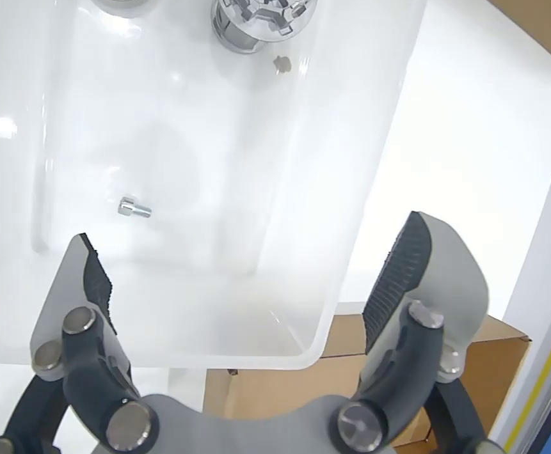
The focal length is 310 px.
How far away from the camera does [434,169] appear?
29.8cm

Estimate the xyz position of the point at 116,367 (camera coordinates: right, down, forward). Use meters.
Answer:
(-0.039, 0.035, 0.075)

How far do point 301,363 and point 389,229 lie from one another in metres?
0.16

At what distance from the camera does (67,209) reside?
20.3 cm

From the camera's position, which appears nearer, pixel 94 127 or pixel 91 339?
pixel 91 339

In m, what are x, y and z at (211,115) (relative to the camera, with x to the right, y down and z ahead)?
(-0.048, -0.079, 0.215)

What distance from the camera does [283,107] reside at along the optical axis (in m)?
0.23

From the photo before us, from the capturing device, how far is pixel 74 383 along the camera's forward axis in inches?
2.61

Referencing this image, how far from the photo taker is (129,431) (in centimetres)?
5.5

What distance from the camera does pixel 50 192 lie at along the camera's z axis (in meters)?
0.20

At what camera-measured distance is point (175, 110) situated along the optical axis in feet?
0.67

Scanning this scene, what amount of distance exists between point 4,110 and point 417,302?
0.24 metres

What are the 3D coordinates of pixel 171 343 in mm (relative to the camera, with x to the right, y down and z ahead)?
(-59, 66, 174)

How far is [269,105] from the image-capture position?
227 mm

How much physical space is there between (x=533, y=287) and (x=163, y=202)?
1.73m

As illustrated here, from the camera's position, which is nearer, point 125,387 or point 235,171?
point 125,387

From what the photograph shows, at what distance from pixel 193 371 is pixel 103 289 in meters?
0.21

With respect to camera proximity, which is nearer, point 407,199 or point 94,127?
point 94,127

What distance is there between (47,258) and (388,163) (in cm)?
28.3

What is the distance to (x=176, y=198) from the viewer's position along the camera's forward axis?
0.737ft

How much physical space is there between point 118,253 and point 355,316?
0.684ft

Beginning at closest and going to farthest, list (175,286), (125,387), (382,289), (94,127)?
(125,387) → (382,289) → (94,127) → (175,286)

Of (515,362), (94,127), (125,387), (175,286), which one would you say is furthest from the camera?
(515,362)
